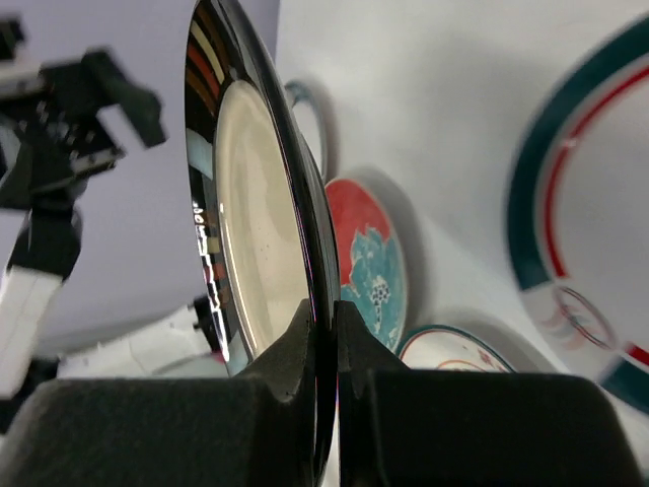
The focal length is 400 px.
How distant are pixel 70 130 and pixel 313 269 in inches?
13.35

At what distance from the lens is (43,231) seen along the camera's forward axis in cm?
39.8

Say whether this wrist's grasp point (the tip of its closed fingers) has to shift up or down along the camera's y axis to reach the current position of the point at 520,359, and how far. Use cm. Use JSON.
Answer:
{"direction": "down", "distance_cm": 5.9}

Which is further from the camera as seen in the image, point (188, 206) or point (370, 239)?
point (188, 206)

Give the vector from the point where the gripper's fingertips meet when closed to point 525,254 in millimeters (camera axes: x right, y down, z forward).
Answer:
(127, -18, 104)

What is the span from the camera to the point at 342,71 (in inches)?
18.01

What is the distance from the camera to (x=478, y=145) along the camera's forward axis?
11.68 inches

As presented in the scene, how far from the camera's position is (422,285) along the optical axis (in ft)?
1.233

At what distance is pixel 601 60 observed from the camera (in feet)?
0.657

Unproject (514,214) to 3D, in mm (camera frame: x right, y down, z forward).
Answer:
(119, -20, 254)

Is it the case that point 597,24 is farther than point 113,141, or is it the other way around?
point 113,141

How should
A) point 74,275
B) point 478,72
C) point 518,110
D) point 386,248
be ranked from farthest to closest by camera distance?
point 74,275 → point 386,248 → point 478,72 → point 518,110

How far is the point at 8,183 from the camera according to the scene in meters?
0.283

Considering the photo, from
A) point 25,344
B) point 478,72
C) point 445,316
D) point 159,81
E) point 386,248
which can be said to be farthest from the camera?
point 159,81

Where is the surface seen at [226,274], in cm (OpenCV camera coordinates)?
(-6.9, 1.9, 26.8)

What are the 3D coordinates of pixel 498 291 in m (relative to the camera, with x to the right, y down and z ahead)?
(0.126, 0.034, 0.297)

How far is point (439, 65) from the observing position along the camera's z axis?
32.0 cm

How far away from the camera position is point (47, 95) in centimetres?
33.9

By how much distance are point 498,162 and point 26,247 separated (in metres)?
0.447

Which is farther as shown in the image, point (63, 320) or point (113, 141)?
point (63, 320)

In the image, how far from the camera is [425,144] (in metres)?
0.349

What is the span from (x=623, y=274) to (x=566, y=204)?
0.050m

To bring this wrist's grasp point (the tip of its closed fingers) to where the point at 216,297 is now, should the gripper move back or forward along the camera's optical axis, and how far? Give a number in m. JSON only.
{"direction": "forward", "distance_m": 0.135}

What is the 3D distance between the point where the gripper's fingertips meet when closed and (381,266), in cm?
27.9

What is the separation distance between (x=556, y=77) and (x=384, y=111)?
0.180 metres

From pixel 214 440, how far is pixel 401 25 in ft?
1.299

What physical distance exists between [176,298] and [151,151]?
0.369 m
